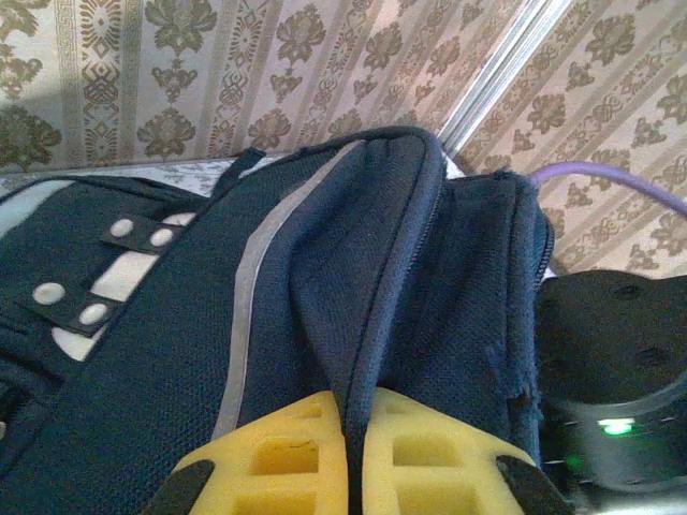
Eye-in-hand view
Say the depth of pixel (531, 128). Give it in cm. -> Around 74.6 cm.
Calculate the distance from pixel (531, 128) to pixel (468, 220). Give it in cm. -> Just about 72.9 cm.
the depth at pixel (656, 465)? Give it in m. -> Approximately 0.133 m.
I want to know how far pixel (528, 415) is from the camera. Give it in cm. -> Roughly 8.3 cm.
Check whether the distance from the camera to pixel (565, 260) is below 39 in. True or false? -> true
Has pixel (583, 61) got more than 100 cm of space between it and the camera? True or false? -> false
